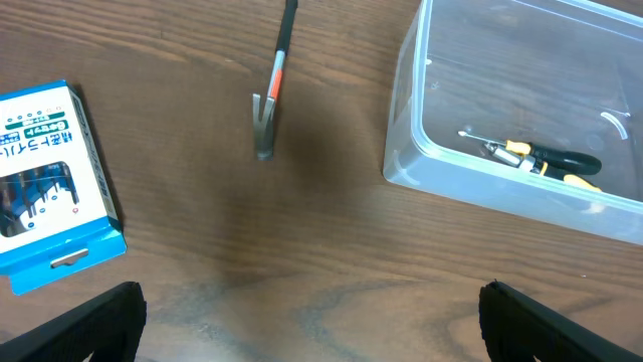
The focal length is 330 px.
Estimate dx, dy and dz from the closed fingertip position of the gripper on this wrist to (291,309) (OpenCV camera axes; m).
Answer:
(-0.024, 0.066, 0.160)

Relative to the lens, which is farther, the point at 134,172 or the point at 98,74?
the point at 98,74

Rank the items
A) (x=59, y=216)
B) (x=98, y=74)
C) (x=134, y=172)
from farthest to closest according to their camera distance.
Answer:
(x=98, y=74) > (x=134, y=172) > (x=59, y=216)

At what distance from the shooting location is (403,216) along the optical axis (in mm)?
295

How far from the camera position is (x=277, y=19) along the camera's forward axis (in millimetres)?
341

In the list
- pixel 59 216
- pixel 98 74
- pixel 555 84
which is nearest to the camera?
pixel 59 216

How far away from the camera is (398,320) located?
0.27m

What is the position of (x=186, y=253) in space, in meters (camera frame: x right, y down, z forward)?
(-0.108, 0.057, 0.255)

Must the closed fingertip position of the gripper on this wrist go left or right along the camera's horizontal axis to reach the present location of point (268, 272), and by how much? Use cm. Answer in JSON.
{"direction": "left", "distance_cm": 4.3}

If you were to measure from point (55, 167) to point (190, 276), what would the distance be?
0.417ft

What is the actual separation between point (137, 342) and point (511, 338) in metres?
0.10

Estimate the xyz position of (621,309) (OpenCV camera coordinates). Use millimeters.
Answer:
(278, 119, 302)

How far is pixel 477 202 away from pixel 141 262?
11.58 inches

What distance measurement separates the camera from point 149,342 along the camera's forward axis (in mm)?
232

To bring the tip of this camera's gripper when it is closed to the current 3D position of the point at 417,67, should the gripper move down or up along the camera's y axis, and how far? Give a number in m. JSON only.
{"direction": "up", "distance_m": 0.116}

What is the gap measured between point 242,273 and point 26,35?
11.31 inches

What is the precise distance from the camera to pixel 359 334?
0.26 metres

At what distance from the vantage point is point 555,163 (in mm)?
323

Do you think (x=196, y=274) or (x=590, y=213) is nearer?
(x=196, y=274)

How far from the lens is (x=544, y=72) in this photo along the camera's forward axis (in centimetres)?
37.9

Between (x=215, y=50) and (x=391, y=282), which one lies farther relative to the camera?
(x=215, y=50)

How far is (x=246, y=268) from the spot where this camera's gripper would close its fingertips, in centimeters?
17.8

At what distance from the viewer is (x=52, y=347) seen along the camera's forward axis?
6.1 centimetres

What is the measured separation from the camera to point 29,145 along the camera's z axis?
9.37 inches

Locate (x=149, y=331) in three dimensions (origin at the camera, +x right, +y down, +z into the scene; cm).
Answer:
(-12.7, 10.9, 23.4)

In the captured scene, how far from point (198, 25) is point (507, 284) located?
0.38 metres

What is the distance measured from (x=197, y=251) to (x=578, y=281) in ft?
1.13
